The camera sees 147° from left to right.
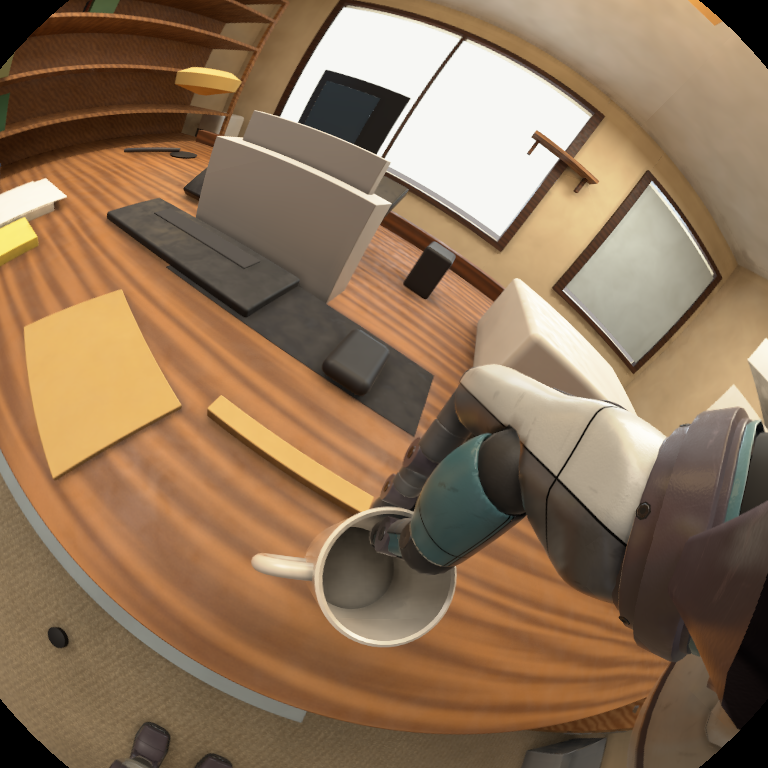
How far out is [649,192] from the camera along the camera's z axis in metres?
1.575

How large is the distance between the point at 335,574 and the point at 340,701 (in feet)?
0.604

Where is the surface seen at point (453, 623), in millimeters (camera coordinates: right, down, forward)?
(93, 320, 303)

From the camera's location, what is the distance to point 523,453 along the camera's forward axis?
3.22 inches

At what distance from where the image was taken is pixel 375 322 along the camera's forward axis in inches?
26.29

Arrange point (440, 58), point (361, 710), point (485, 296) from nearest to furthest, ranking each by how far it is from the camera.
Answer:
point (361, 710) < point (485, 296) < point (440, 58)

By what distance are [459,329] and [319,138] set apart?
645 millimetres

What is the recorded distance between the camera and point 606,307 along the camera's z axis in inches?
93.99

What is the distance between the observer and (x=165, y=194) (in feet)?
2.033

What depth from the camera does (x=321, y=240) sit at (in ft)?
1.763

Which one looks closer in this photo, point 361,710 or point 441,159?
point 361,710

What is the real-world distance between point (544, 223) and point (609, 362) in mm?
1699

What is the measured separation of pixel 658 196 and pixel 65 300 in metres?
3.732

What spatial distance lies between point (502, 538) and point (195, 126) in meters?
4.407

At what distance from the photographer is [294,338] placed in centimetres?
50.4

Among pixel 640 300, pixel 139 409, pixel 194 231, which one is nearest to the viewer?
pixel 139 409

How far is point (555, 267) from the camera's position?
7.900ft

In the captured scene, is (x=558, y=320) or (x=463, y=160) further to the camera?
(x=463, y=160)

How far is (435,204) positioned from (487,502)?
2.920 m

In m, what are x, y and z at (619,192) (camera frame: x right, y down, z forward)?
(2.167, -1.762, 1.739)

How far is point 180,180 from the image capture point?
71.9 centimetres

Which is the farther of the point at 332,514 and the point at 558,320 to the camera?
the point at 558,320

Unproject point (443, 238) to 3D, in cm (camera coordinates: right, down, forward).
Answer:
(57.5, -140.7, 262.5)
